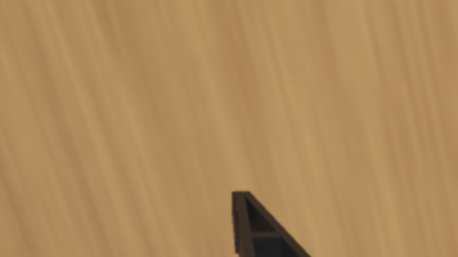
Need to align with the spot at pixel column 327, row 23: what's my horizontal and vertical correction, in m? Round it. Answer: 0.06 to the right and 0.03 up
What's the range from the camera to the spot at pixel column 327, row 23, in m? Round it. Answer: 0.20
